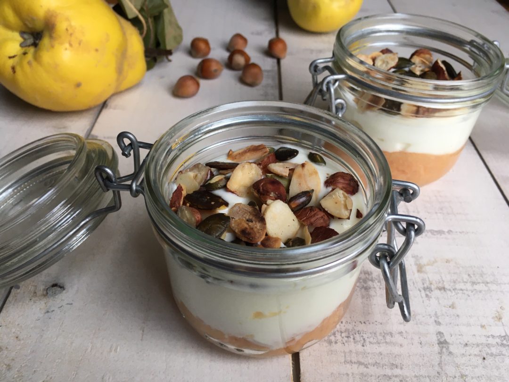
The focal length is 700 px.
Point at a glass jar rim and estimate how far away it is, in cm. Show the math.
Position in the image: (250, 253)
Endpoints: (146, 182), (387, 209)
Span in the image = √((387 − 146)² + (209 − 182)²) = 243 px
Real span ≈ 8.5 cm
Depth = focal length × real span / span in the image = 700 × 8.5 / 243 = 24.5 cm
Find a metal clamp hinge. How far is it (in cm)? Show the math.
Position in the image: (392, 250)
Endpoints: (402, 181), (403, 319)
Span in the image = √((403 − 402)² + (319 − 181)²) = 138 px
Real span ≈ 5.2 cm
Depth = focal length × real span / span in the image = 700 × 5.2 / 138 = 26.4 cm
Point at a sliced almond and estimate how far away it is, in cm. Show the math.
Position in the image: (305, 180)
Endpoints: (306, 161), (311, 203)
Span in the image = √((311 − 306)² + (203 − 161)²) = 42 px
Real span ≈ 1.7 cm
Depth = focal length × real span / span in the image = 700 × 1.7 / 42 = 28.3 cm
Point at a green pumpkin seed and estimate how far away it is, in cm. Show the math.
Position in the image: (204, 200)
Endpoints: (184, 198), (227, 203)
Span in the image = √((227 − 184)² + (203 − 198)²) = 43 px
Real span ≈ 1.7 cm
Depth = focal length × real span / span in the image = 700 × 1.7 / 43 = 27.7 cm
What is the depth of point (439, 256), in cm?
33.5
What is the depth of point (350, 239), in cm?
23.9
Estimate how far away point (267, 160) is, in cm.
29.8
